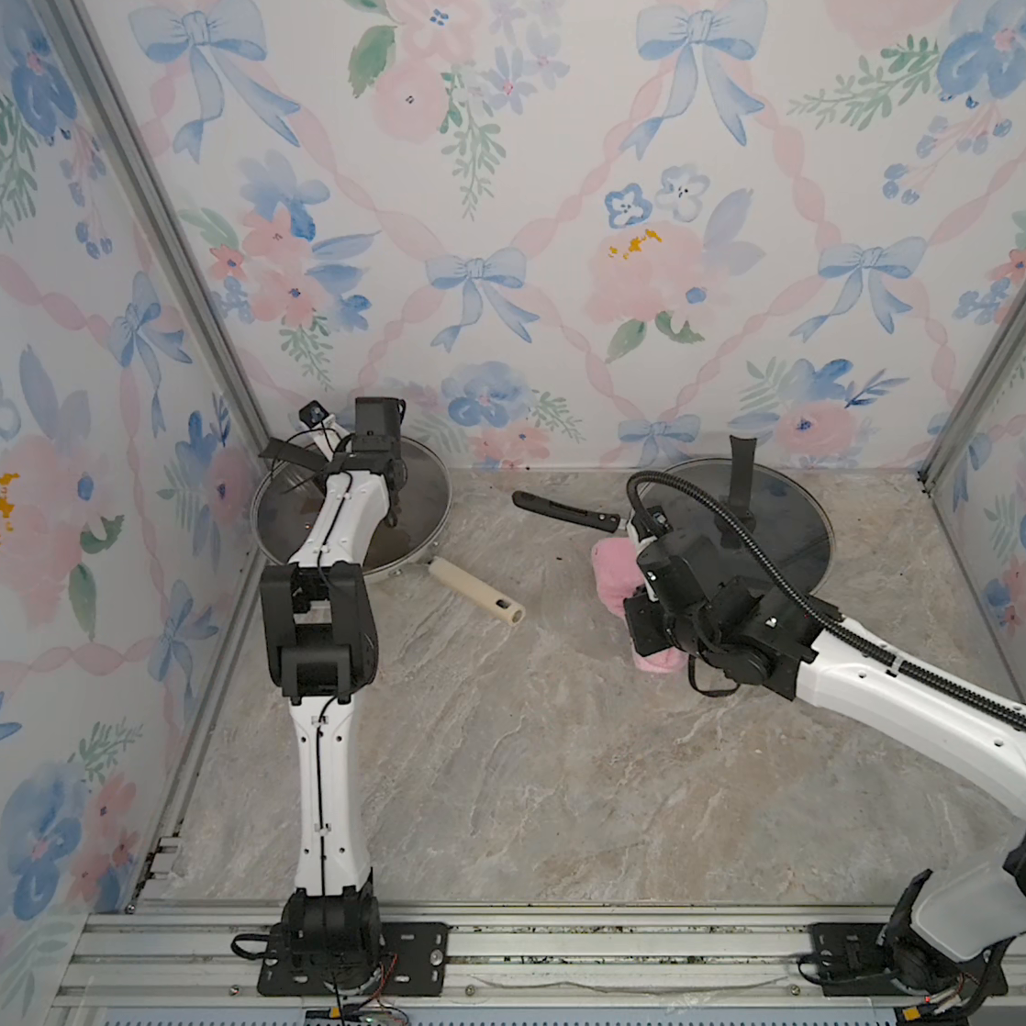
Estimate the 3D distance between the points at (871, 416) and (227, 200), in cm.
103.6
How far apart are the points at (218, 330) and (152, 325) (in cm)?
11.7
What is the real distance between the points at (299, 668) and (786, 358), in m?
0.86
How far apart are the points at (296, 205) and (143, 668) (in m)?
0.64
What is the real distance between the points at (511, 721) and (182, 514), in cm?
55.7
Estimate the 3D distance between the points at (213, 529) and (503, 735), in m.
0.56
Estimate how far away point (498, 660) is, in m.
1.00
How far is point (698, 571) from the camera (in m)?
0.58
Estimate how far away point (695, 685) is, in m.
0.69
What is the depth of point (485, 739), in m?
0.93
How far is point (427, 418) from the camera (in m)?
1.18
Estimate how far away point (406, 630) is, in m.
1.03
